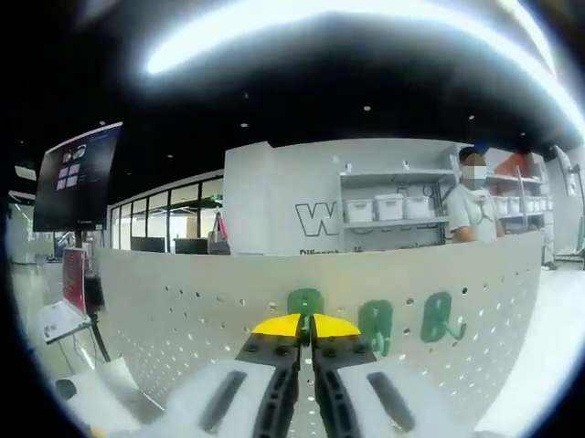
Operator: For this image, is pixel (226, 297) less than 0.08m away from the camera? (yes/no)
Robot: No
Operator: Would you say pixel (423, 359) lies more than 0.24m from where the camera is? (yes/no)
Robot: No
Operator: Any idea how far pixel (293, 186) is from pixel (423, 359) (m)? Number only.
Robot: 2.64
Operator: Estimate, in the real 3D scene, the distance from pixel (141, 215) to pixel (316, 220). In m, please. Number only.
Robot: 4.94
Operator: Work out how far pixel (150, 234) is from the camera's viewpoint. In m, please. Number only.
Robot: 3.93
